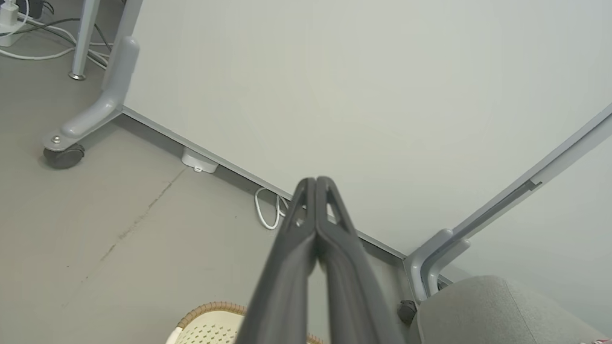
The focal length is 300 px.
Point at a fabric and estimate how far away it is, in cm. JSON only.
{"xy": [502, 338], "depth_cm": 52.7}
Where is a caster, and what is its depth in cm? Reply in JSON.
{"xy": [62, 160], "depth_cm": 57.7}
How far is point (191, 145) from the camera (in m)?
0.761
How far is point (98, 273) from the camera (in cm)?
49.9
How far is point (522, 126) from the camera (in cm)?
70.4
